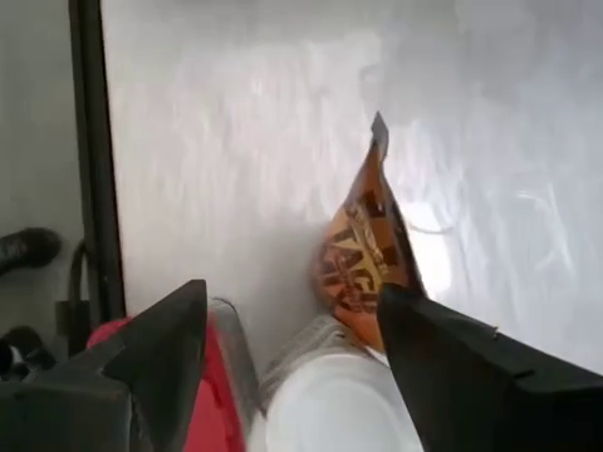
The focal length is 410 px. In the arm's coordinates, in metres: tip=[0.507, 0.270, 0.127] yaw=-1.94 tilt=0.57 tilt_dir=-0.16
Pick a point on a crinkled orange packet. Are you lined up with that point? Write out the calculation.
Crinkled orange packet: at (364, 256)
Spot straight below the gripper: (304, 303)
Gap right in the image: about 0.022 m
Gap up in the image: about 0.014 m
Image right, in the arm's axes = (cos(yaw), sin(yaw)) = (cos(-1.94), sin(-1.94)) = (-0.361, -0.933)
Image up, in the arm's axes = (-sin(yaw), cos(yaw)) = (0.933, -0.361)
Move = gap right * image right + gap up * image up = 0.022 * (-0.361, -0.933) + 0.014 * (0.933, -0.361) = (0.005, -0.026) m
Target = tip + move = (0.507, 0.270) + (0.005, -0.026) = (0.512, 0.244) m
Distance to move = sqrt(0.005^2 + (-0.026)^2) = 0.026 m
Lined up (within 0.02 m)? 0.026 >= 0.02, so no
